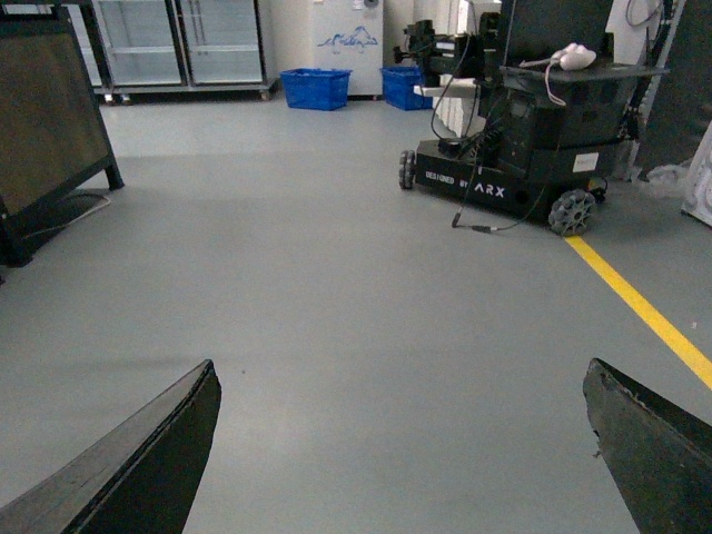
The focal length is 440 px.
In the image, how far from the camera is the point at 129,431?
0.074m

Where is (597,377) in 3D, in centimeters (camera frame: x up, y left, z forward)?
(-2.3, -5.2, 9.5)

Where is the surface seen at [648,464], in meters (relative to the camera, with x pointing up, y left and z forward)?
(-0.035, -0.052, 0.079)

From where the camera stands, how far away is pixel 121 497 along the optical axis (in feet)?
0.221

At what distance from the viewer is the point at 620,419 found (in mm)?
85

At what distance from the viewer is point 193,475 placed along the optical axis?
87 mm

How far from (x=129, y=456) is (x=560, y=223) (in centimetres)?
149.0

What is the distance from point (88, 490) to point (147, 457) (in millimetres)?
10

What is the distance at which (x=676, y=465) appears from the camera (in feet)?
0.238

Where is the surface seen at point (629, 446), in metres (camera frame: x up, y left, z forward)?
(-0.033, -0.052, 0.084)

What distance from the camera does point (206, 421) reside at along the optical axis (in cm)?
9.2

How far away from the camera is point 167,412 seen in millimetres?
79

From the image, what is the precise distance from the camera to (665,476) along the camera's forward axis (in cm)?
7.5

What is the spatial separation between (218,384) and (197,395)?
0.015 m

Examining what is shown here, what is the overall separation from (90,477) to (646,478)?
9.4 cm

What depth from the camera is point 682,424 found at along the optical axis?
76mm

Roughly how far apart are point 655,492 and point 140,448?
8.9 centimetres
